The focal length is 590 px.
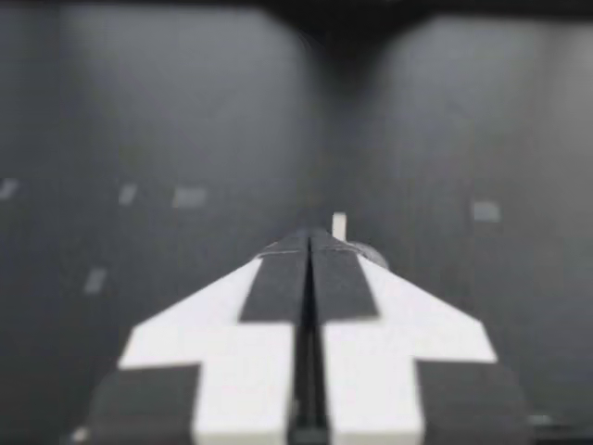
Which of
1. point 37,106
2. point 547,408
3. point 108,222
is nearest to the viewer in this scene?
point 547,408

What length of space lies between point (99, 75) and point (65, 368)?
304mm

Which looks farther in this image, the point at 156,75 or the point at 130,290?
the point at 156,75

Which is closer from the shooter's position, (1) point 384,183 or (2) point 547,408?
(2) point 547,408

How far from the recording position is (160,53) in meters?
0.569

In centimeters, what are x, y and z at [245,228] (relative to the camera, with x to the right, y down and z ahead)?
(-4.9, 0.6, 41.3)

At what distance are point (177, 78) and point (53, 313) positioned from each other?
10.23 inches

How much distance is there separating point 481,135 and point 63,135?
0.342 m

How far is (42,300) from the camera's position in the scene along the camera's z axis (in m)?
0.370

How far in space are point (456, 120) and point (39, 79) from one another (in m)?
0.374

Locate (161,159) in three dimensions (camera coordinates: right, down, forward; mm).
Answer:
(-120, -46, 462)

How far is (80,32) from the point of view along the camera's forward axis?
595 millimetres

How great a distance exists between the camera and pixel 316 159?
0.463m

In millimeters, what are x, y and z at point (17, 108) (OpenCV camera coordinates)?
(-256, -96, 507)

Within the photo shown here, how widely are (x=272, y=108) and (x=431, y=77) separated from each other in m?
0.152

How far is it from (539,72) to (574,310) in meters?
0.271

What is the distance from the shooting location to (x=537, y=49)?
0.580 meters

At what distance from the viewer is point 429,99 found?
520 mm

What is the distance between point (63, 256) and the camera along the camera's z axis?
15.54 inches

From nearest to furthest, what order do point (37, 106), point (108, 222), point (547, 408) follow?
point (547, 408)
point (108, 222)
point (37, 106)

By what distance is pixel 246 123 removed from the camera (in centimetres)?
49.4

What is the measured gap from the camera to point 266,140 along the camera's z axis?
0.480 meters

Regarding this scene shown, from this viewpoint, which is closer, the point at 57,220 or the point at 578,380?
the point at 578,380
